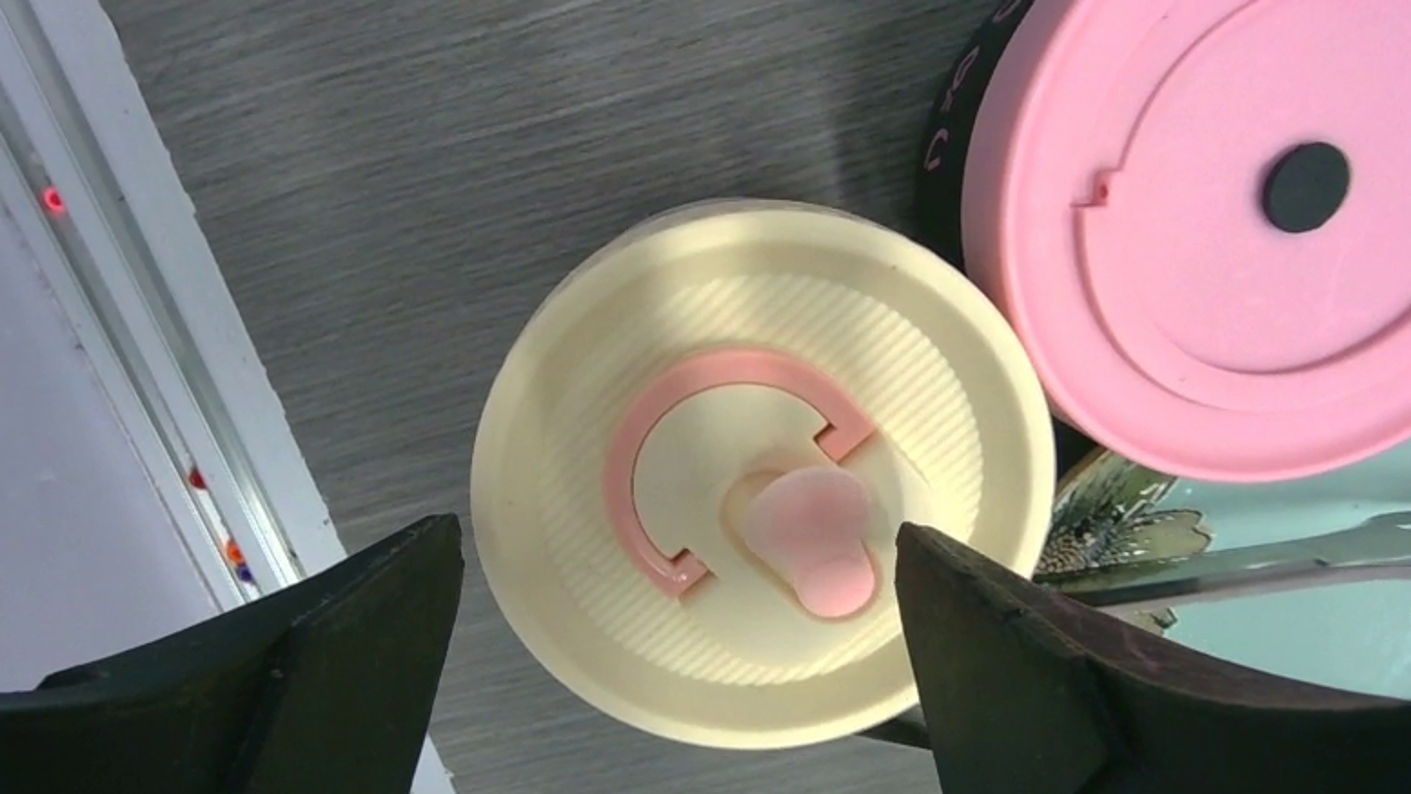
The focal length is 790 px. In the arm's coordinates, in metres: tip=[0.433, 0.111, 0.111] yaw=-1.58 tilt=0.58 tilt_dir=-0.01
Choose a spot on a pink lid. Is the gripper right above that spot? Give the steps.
Pink lid: pixel (1237, 340)
Where the gripper would land: (676, 524)
Offset right in the picture: about 0.115 m
Offset up in the picture: about 0.034 m
Picture right, in the arm's axes = (cos(yaw), sin(yaw)) = (cos(-1.58), sin(-1.58)) = (-0.009, -1.000)
Picture up, in the arm's axes = (-sin(yaw), cos(yaw)) = (1.000, -0.009)
Move = offset right * picture right + offset up * picture up = 0.115 * (-0.009, -1.000) + 0.034 * (1.000, -0.009) = (0.033, -0.115) m
New position = tip + move = (0.433, 0.111) + (0.033, -0.115) = (0.466, -0.004) m
Distance to move = sqrt(0.033^2 + (-0.115)^2) = 0.120 m
Lined up (within 0.02 m)? 0.120 >= 0.02, so no
